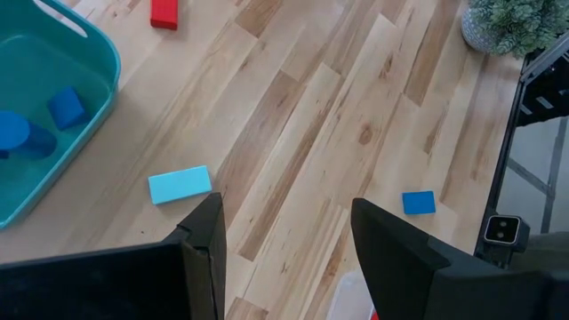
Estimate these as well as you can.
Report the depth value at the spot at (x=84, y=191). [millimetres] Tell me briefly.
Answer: Maybe 287 millimeters.
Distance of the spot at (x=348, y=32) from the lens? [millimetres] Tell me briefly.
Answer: It's about 436 millimeters away.
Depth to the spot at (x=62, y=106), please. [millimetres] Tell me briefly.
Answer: It's about 275 millimeters away.
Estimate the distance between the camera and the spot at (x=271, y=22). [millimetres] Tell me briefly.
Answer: Looks like 392 millimeters.
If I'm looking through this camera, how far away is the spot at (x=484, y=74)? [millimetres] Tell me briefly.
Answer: 534 millimeters from the camera.
